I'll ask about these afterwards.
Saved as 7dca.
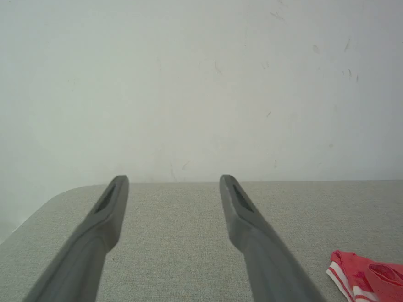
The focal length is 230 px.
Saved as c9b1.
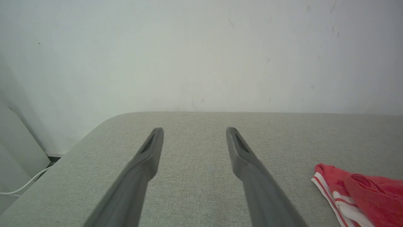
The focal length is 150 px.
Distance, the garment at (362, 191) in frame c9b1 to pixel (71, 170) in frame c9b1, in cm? 41.7 centimeters
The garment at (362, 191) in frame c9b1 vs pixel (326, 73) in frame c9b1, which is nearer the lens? the garment at (362, 191) in frame c9b1
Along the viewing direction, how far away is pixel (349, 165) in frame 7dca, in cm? 55.6 centimeters
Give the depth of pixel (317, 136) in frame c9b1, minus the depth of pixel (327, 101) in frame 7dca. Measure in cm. -20.8 centimeters
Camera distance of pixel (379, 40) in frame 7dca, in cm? 44.3 centimeters
